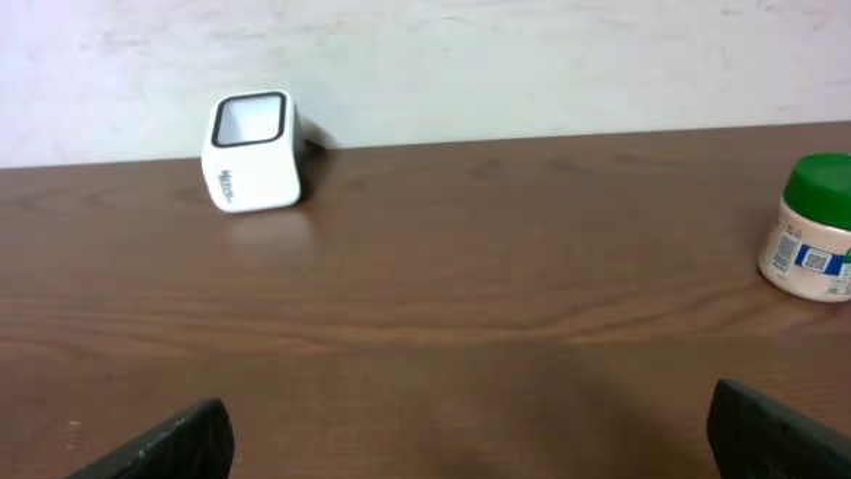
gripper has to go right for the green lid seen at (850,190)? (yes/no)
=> Yes.
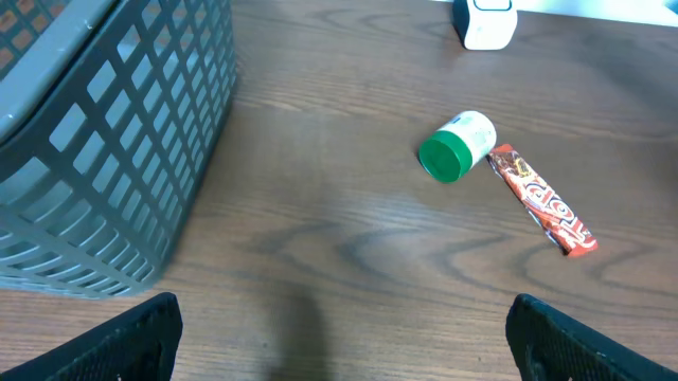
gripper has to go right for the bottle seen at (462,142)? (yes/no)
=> Yes.
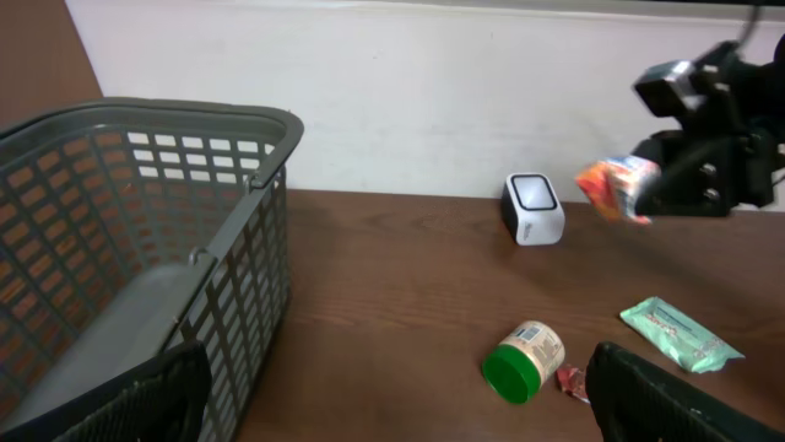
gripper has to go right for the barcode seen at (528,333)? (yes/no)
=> Yes.
